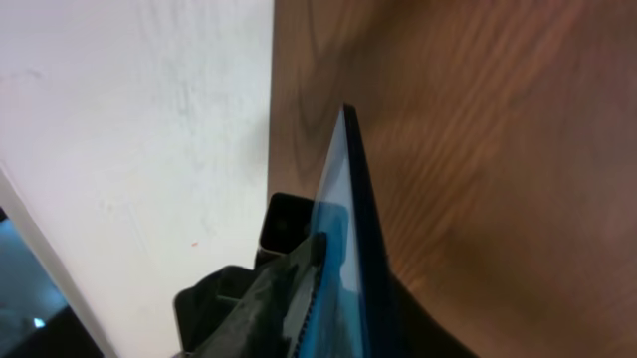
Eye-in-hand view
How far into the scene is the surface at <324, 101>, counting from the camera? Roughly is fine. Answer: The surface at <324, 101> sits about 18 inches away.
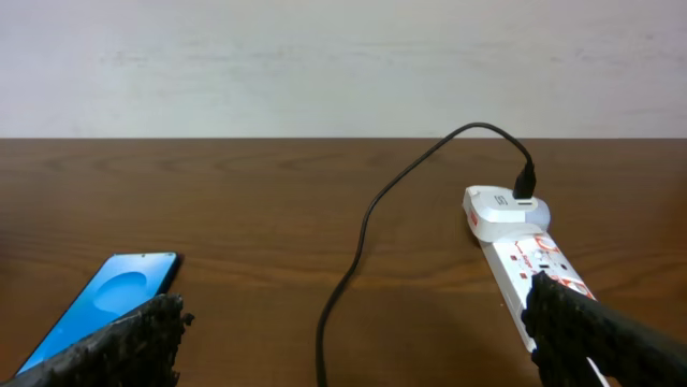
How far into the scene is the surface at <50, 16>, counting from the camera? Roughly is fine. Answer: The surface at <50, 16> sits about 22 inches away.
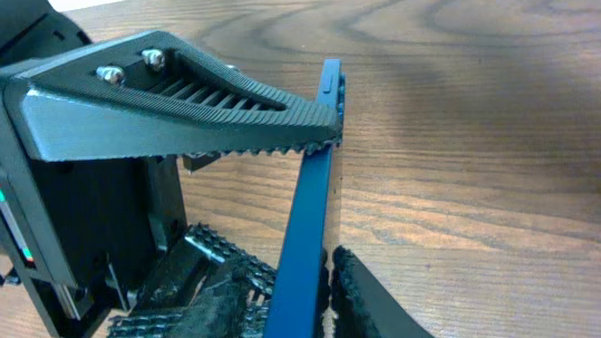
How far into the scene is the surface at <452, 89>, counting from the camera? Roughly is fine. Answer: The surface at <452, 89> sits about 15 inches away.
